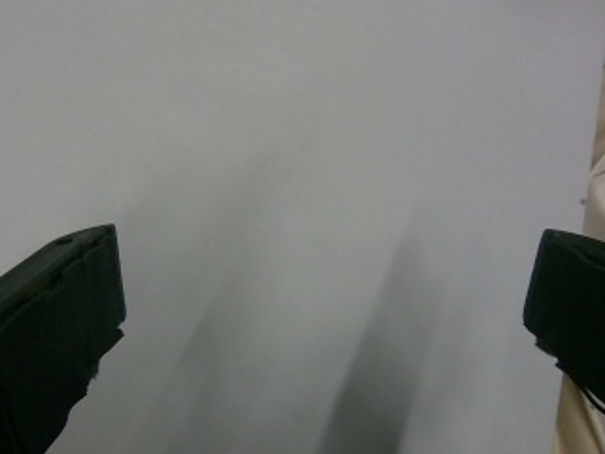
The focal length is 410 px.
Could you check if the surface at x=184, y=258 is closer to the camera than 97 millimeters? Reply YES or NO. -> NO
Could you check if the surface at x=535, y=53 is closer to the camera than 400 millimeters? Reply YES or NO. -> YES
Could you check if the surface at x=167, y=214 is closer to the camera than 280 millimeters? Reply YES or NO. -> YES
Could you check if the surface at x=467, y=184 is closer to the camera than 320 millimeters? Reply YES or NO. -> YES
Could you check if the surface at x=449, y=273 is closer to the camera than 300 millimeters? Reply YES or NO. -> YES
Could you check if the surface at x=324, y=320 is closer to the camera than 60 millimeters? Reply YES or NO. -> NO
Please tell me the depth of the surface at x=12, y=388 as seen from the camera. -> 57 millimeters
